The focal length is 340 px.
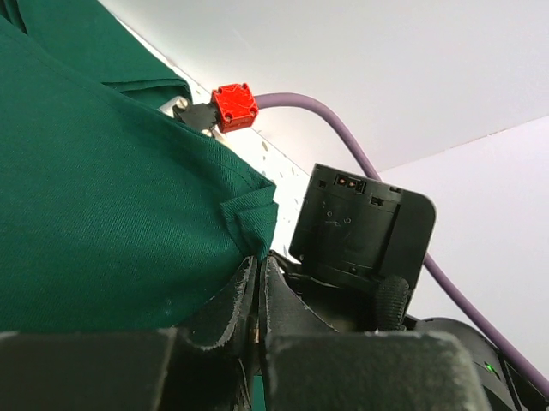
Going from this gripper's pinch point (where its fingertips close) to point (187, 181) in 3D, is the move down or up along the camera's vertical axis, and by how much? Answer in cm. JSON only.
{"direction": "up", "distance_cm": 3.7}

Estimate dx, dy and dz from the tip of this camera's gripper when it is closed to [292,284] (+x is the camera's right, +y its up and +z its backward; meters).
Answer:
(0.015, -0.016, -0.029)

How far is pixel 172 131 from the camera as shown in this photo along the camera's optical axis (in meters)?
0.159

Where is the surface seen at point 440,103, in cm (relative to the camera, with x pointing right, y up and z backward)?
(24.8, 16.3, -51.3)

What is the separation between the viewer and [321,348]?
33 mm

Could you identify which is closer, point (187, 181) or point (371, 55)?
point (187, 181)

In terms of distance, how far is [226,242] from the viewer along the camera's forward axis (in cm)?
14.9

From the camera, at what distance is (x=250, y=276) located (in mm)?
119

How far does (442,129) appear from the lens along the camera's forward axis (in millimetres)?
581

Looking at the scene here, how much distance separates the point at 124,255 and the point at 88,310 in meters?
0.028

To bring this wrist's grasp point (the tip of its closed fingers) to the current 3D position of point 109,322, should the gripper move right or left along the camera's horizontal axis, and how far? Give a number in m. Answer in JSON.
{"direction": "left", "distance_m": 0.066}

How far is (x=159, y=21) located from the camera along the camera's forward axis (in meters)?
0.353

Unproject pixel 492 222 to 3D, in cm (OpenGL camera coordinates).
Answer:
(36.8, -2.4, -57.4)

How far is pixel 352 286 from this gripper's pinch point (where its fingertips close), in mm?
47

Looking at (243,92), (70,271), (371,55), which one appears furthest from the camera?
(371,55)

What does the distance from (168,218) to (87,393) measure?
12.5 centimetres

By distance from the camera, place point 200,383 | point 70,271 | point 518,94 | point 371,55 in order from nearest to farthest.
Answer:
point 200,383 < point 70,271 < point 371,55 < point 518,94

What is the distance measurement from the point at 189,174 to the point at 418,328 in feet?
0.464

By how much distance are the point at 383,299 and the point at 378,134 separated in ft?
1.566

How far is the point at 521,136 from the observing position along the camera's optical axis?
23.12 inches

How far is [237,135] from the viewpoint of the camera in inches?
18.83

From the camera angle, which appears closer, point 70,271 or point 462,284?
point 70,271

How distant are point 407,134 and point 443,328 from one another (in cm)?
48.3

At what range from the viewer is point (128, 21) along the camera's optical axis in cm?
34.8

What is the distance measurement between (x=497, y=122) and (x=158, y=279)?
635 mm

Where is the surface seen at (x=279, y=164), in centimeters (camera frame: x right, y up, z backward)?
(-0.2, 7.5, -57.6)

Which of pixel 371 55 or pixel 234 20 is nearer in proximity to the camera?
pixel 234 20
